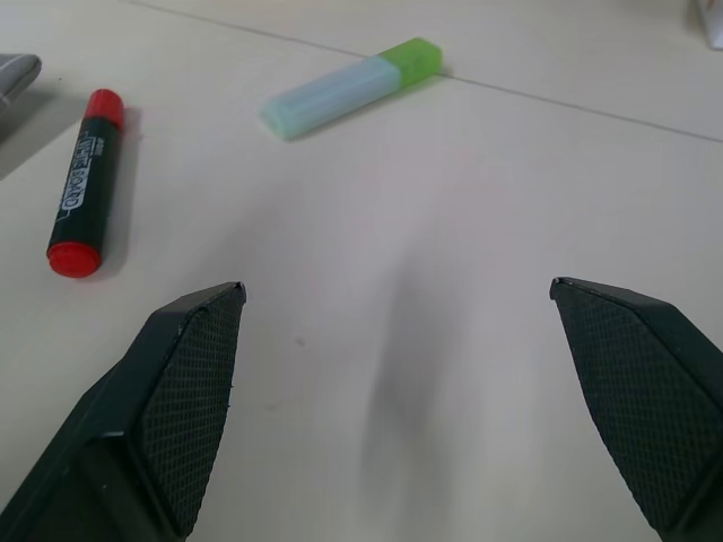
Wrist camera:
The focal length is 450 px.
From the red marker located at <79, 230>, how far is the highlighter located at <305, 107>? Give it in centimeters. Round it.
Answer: Approximately 12 cm.
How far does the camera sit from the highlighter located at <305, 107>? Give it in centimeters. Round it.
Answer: It's about 22 cm away.
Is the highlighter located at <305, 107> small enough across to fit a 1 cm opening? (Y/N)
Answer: N
